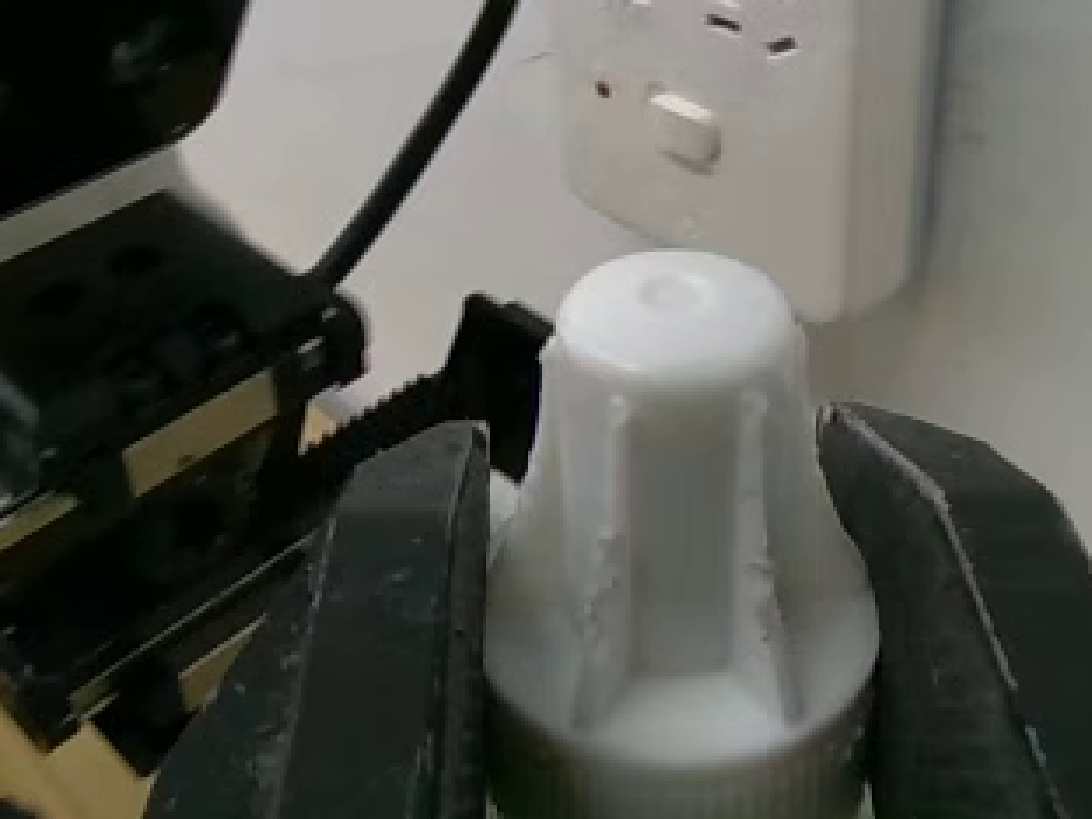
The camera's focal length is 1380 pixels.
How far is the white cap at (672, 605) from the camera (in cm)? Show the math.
Physical span ≈ 2.4 cm
Endpoints: (491, 605), (873, 605)
Span in the image = 873 − 491 = 382 px
Depth = focal length × physical span ÷ span in the image = 1380 × 2.4 ÷ 382 = 8.7 cm
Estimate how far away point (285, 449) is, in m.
0.165
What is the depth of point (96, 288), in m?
0.156
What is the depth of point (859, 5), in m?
0.238
